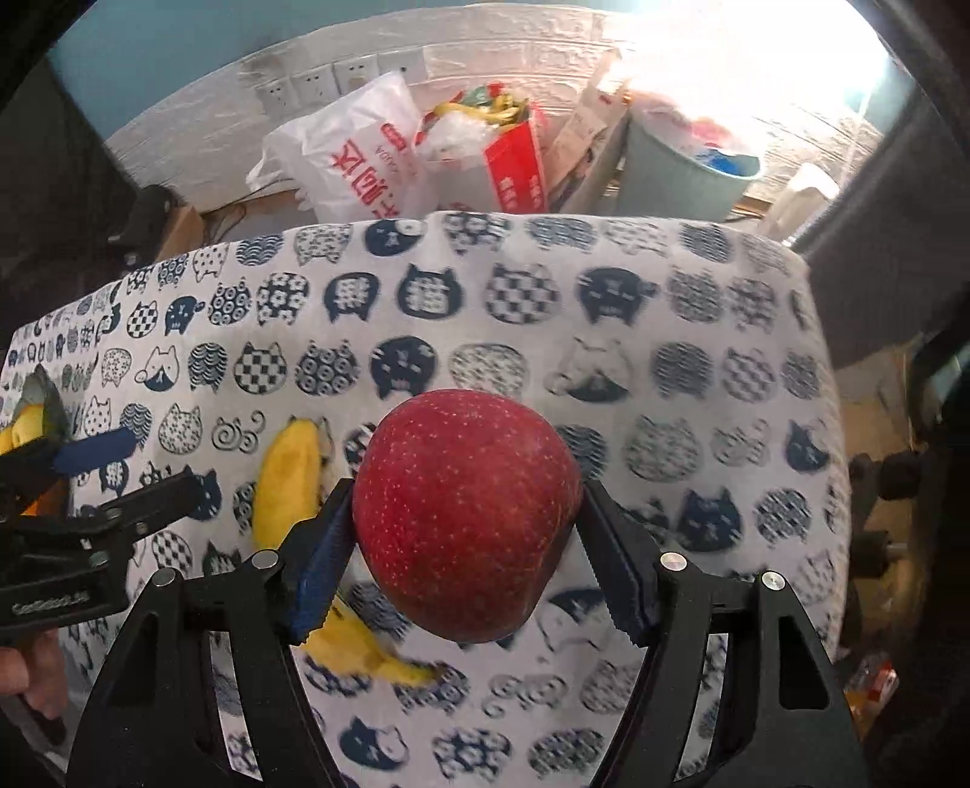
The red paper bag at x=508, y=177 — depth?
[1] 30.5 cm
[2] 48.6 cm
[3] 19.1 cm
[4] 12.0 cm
2
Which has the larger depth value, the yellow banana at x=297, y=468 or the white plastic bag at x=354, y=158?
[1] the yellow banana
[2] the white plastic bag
2
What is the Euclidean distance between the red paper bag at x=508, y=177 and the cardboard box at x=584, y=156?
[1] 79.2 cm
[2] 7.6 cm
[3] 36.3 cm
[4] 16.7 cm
4
